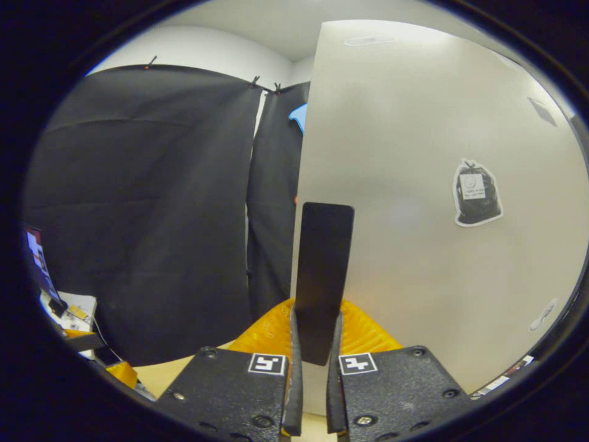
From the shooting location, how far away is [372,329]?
84 mm

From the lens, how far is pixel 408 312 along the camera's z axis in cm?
12.1

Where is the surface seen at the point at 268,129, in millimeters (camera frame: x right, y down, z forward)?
(-121, -447, 773)

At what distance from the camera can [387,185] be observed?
13.2cm

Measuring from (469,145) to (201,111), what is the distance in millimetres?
777

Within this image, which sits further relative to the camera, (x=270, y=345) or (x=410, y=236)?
(x=410, y=236)

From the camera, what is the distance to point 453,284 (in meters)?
0.102

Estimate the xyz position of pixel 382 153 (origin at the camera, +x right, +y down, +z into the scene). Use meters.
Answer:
(0.066, -0.059, 0.133)

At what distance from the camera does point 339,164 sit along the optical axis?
6.04 inches

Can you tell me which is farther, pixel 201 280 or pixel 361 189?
pixel 201 280

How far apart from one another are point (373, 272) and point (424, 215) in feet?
0.204

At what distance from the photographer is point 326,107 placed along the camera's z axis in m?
0.160

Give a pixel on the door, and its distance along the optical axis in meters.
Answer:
[427,153], 0.113 meters

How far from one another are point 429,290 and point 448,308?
0.088 feet

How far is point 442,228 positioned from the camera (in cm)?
11.0

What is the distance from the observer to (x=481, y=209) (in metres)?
0.092

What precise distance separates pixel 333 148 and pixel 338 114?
0.040m

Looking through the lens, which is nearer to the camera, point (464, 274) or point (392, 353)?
point (392, 353)
